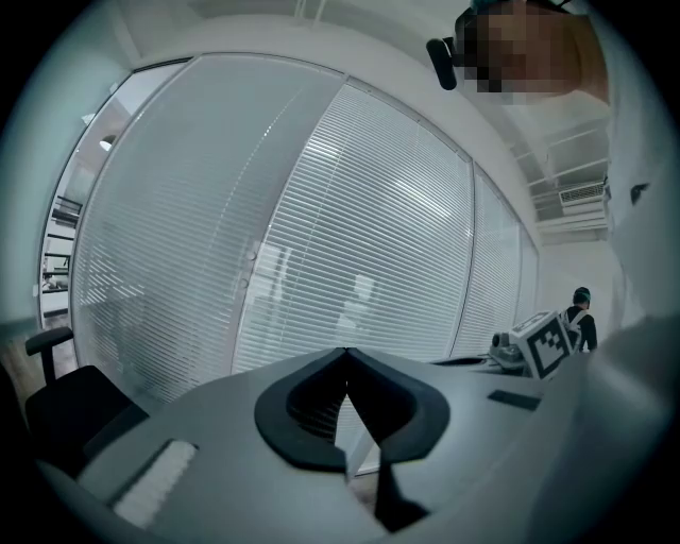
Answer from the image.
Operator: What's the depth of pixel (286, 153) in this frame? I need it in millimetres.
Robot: 540 mm.
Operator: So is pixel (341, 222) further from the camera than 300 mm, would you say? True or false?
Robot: True.
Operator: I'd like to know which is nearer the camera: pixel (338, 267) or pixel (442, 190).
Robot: Pixel (338, 267).
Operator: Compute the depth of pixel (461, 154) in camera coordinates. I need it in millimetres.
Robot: 860 mm.
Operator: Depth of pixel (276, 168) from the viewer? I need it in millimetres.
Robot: 531 mm.
